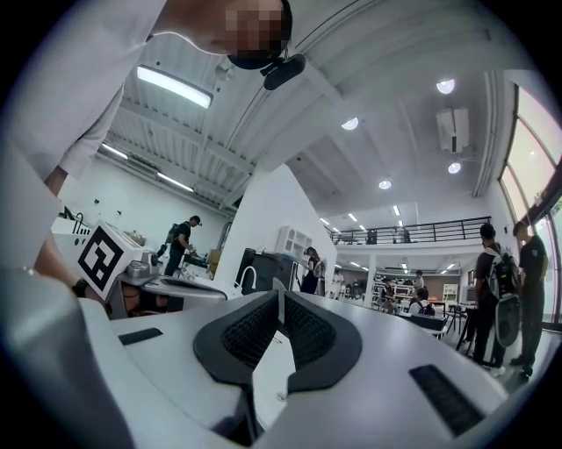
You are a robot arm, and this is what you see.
lens-to-spot at pixel column 359, row 252 distance: 4.82 m
the spot at pixel column 216, row 255 camera distance: 2.45 m
Euclidean distance the spot at pixel column 163, row 204 to the spot at pixel column 359, row 252: 7.45 m
the spot at pixel column 291, row 241 z-depth: 2.95 m
the spot at pixel column 286, row 235 to the spot at pixel column 220, row 124 straight line: 2.40 m
range to the spot at pixel column 220, row 124: 1.67 m
distance between the spot at pixel column 291, row 241 and the spot at pixel column 235, row 153: 2.15 m
